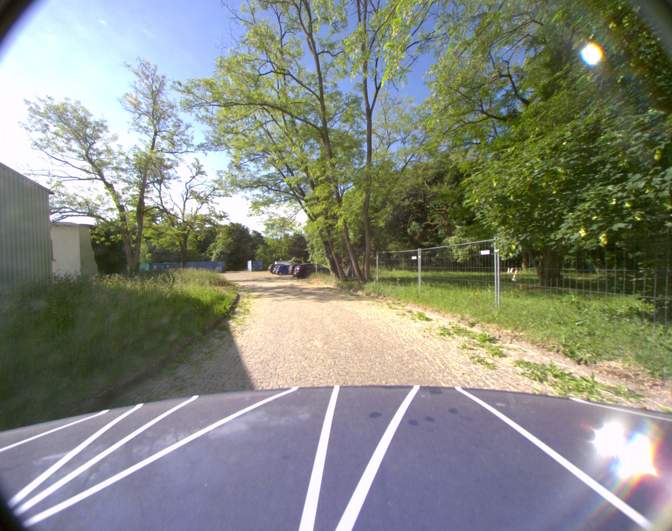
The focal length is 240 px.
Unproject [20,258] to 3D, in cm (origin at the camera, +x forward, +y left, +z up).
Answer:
(748, 1005, 30)

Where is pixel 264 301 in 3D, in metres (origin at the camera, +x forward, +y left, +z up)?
(11.11, 3.42, -1.59)

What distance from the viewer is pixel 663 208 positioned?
2769 millimetres

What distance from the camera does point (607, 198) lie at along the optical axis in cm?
300

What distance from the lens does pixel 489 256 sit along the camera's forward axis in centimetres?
592

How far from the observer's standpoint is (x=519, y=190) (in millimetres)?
3617

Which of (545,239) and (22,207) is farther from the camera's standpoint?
(22,207)

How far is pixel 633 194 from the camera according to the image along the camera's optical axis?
3.13 metres

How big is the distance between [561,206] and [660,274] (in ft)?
8.45

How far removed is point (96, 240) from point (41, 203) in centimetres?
1263

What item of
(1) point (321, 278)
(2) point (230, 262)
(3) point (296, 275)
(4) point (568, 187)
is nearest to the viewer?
(4) point (568, 187)

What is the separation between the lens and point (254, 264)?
5381 cm

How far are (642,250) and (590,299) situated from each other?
13.4 ft

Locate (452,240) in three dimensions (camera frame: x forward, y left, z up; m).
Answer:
(26.95, -13.18, 3.11)

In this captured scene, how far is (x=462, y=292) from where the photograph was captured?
10743 millimetres

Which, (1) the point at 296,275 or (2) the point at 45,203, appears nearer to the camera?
(2) the point at 45,203

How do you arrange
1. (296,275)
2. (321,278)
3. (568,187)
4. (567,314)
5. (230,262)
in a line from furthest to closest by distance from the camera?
(230,262) > (296,275) > (321,278) > (567,314) > (568,187)

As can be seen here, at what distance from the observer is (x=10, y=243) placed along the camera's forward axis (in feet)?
23.4

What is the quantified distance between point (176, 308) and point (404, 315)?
20.3ft

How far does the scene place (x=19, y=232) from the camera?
24.5 ft

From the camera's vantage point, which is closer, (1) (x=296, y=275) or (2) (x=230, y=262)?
(1) (x=296, y=275)

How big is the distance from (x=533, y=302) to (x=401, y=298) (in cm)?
401

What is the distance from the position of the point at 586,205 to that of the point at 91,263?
85.5 feet
